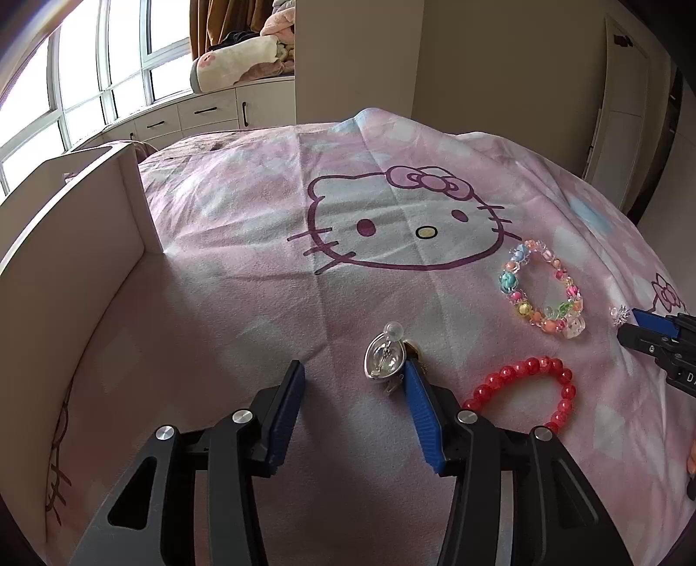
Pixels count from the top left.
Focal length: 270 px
Q1. i need the depth for the spot at (273, 243)
A rough figure will do.
A1. Approximately 17 centimetres

Q2. Checking: how far is the spot at (311, 132) from my camera right now? A rough figure will do.
A2. Approximately 30 centimetres

Q3. Kindly provide the distance between the spot at (311, 499) and the spot at (273, 243). A rough figure will do.
A3. Approximately 15 centimetres

Q4. does the spot at (373, 175) exceed 16 centimetres in distance from the camera
A4. Yes

Q5. Give me the depth of the spot at (430, 478). A rough figure will do.
A5. Approximately 9 centimetres

Q6. Camera-to-spot at (311, 499) range? A rough figure will do.
A6. Approximately 9 centimetres

Q7. I'm checking: the spot at (182, 176) further than 50 centimetres from the camera?
A7. No

